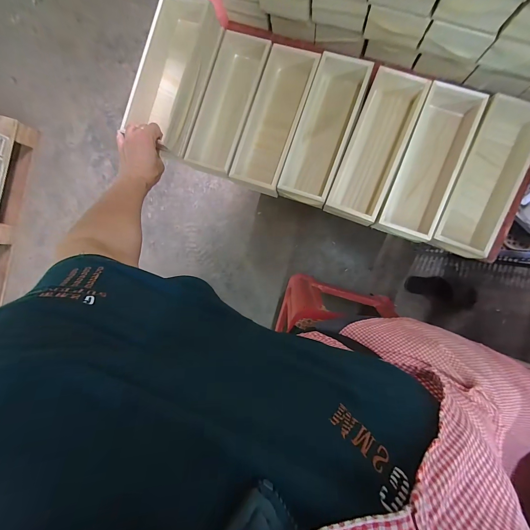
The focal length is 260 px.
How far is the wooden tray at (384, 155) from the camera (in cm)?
53.7
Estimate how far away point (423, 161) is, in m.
0.491
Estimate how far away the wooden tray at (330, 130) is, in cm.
54.8
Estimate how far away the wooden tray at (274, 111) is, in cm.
56.1
